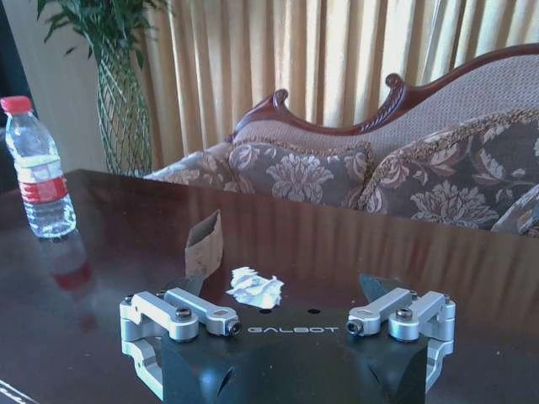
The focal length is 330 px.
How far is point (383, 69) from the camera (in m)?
1.967
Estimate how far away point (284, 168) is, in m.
1.569
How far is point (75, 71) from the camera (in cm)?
252.4
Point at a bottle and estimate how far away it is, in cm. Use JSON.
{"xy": [37, 167], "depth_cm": 46.3}
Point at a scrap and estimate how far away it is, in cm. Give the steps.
Location: (253, 288)
Endpoints: (231, 280), (281, 297)
Size in the image = √((281 - 231)² + (297 - 280)²) = 53 px
Actual size ≈ 5.7 cm
Distance from the camera = focal length × actual size / size in the image = 330 × 5.7 / 53 = 35.5 cm
